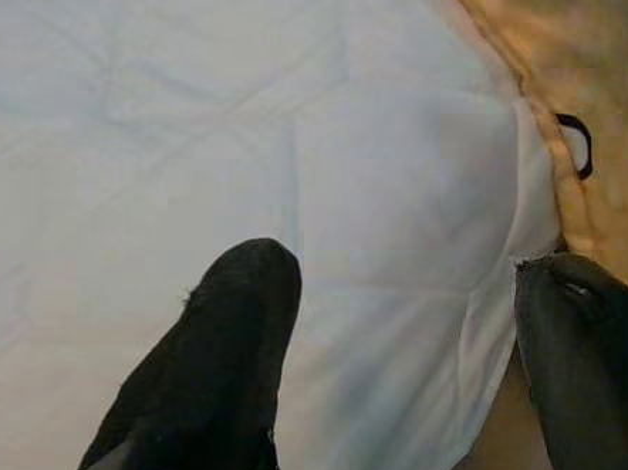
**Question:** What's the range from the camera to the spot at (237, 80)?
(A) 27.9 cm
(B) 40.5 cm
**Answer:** (A)

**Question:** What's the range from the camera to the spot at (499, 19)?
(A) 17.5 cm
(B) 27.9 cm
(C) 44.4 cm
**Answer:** (B)

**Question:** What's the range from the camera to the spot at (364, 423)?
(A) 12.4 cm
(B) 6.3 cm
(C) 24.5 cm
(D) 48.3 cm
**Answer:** (C)

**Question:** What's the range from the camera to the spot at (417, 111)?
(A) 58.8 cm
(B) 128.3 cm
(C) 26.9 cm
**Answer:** (C)

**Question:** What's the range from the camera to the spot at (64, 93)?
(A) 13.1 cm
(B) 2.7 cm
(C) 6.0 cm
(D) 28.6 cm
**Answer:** (D)

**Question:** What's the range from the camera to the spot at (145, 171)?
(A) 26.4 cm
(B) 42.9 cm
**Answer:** (A)

